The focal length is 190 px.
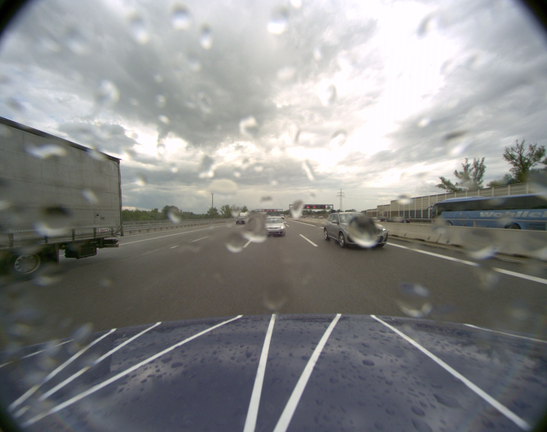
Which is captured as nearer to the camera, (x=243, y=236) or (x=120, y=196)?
(x=120, y=196)

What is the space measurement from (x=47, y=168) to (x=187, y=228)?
2300 centimetres

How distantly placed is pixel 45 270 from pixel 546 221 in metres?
28.8

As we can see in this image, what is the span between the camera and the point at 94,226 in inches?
263

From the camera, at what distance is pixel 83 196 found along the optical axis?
6.35 meters

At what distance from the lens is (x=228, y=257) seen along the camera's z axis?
25.9 ft

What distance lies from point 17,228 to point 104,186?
2.86 meters

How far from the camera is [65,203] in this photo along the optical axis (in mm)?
5799

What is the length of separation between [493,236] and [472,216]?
19.1 m

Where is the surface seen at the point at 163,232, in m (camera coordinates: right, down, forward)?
(-12.28, 1.60, 21.22)

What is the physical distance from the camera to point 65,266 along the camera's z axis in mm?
5703

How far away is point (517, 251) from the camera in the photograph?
5835 mm

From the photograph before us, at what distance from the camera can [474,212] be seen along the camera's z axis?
791 inches

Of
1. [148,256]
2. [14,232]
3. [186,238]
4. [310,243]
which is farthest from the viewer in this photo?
[186,238]

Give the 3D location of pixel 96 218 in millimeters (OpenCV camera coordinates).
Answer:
(-6264, 26, 6752)

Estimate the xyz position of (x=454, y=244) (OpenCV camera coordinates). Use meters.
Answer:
(7.32, 1.08, 7.83)

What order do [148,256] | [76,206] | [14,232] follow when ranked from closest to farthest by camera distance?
[14,232] < [76,206] < [148,256]

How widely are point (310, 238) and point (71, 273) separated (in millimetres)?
11330

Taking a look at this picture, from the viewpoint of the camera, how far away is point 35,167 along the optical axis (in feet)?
16.7

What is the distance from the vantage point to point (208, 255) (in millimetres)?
8320

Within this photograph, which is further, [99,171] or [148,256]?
[148,256]

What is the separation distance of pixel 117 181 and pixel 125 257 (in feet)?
10.5

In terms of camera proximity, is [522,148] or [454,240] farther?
[522,148]
